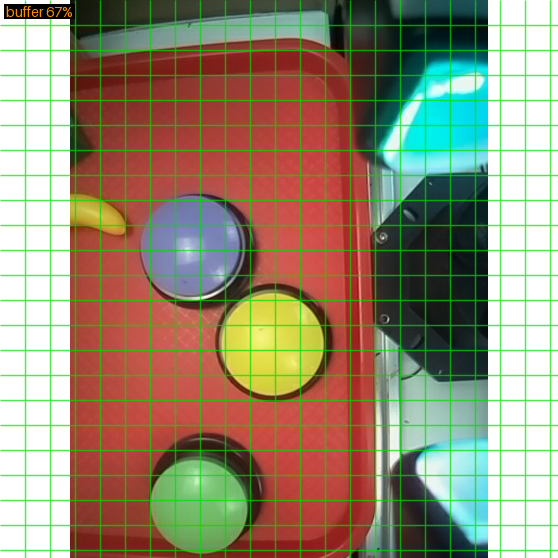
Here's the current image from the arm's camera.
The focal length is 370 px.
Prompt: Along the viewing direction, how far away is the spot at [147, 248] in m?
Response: Roughly 0.255 m

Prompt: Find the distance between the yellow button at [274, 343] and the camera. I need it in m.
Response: Roughly 0.241 m

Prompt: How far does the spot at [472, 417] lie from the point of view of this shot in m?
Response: Roughly 0.264 m

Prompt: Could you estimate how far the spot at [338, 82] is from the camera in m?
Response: Roughly 0.287 m

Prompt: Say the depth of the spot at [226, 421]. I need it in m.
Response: Roughly 0.272 m

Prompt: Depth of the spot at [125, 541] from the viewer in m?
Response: Roughly 0.264 m

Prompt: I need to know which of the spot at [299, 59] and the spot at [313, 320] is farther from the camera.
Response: The spot at [299, 59]

